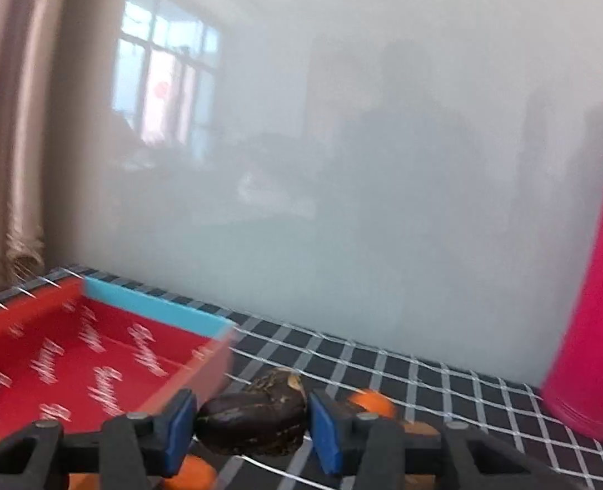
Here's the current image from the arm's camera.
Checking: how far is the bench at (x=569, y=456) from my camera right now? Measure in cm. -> approx. 30.0 centimeters
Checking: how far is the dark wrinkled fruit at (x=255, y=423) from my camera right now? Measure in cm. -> approx. 11.7 centimeters
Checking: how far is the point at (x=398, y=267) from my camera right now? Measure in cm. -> approx. 48.8 centimeters
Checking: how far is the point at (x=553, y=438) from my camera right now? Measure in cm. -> approx. 32.9 centimeters
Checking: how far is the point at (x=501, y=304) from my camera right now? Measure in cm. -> approx. 46.1 centimeters
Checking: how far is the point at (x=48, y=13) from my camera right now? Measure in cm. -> approx. 46.6 centimeters
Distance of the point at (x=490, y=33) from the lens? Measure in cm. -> approx. 41.8 centimeters
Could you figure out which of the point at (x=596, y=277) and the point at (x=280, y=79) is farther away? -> the point at (x=280, y=79)
